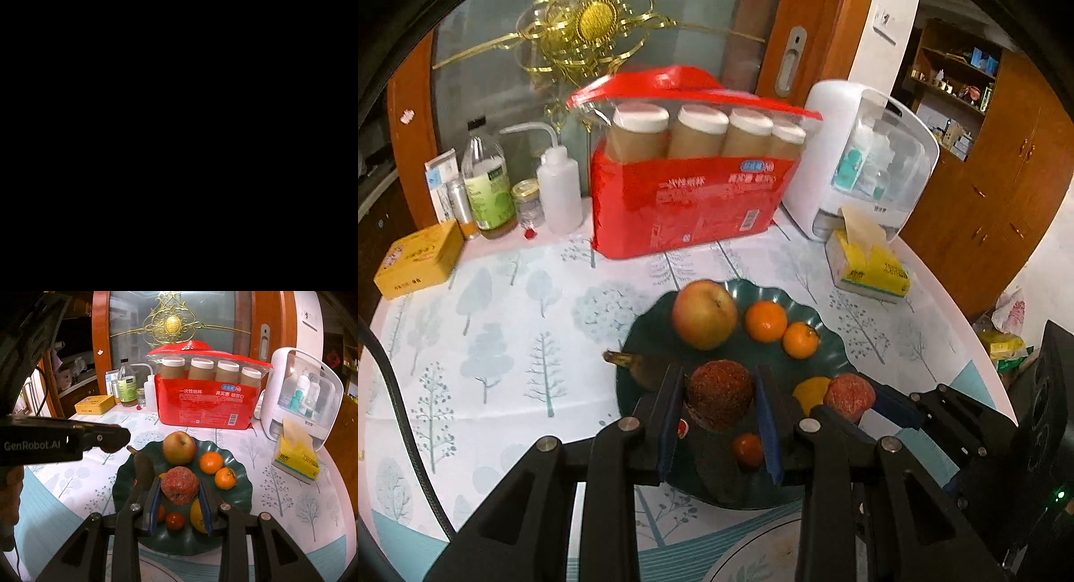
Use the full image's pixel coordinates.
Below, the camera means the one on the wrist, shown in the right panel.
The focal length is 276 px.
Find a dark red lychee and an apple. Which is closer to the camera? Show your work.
Dark red lychee: at (719, 396), depth ≈ 10.5 cm
Apple: at (703, 315), depth ≈ 23.9 cm
Compare the depths: 10.5 < 23.9
Closer: dark red lychee
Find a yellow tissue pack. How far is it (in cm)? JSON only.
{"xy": [869, 264], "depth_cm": 36.1}
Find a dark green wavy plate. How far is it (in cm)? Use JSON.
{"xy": [645, 327], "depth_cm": 25.8}
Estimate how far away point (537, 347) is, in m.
0.244
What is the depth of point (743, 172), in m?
0.306
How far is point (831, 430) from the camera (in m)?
0.073
